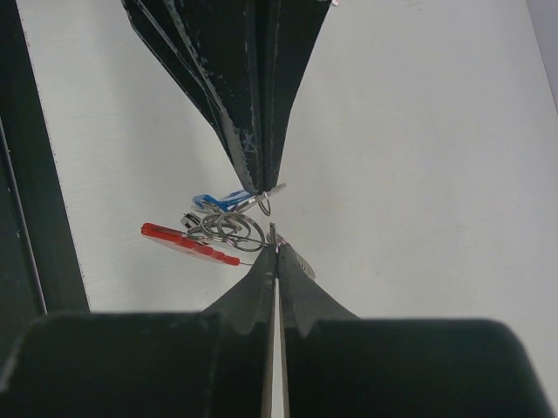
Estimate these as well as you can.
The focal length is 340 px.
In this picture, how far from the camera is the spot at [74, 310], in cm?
29.9 cm
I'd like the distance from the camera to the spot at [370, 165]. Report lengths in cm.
41.4 cm
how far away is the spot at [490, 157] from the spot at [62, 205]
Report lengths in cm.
53.4 cm
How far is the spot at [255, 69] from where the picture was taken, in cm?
9.2 cm
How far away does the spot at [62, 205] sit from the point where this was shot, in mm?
304 mm
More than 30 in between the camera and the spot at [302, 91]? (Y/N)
N
